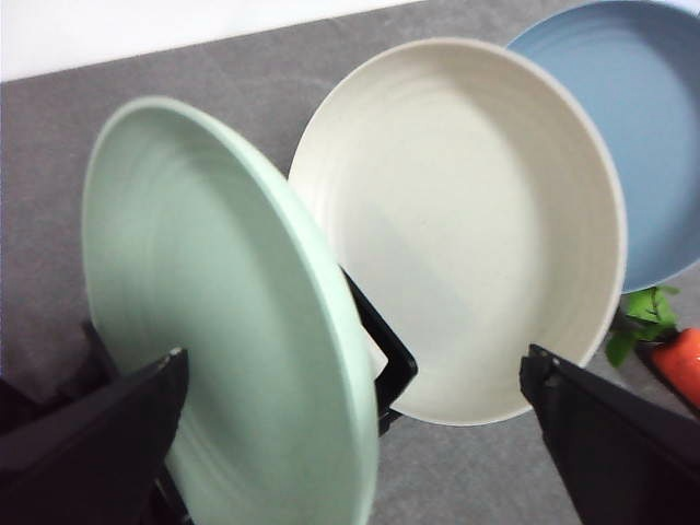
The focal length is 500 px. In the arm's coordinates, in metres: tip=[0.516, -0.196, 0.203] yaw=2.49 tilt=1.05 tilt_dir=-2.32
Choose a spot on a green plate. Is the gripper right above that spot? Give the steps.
Green plate: at (208, 261)
Going straight down, the gripper lands at: (355, 371)
Gap right in the picture ≈ -0.057 m
Gap up in the picture ≈ 0.075 m
Picture right, in the arm's axes = (cos(yaw), sin(yaw)) = (cos(2.49), sin(2.49)) = (-0.795, 0.606)
Picture up, in the arm's axes = (-sin(yaw), cos(yaw)) = (-0.606, -0.795)
Move = gap right × picture right + gap up × picture up = -0.057 × (-0.795, 0.606) + 0.075 × (-0.606, -0.795) = (0.000, -0.094) m
New position = tip + move = (0.516, -0.196) + (0.000, -0.094) = (0.516, -0.290) m
Distance to move = √(0.000² + (-0.094)²) = 0.094 m
Lined up (within 0.02 m)? 0.094 ≥ 0.02, so no
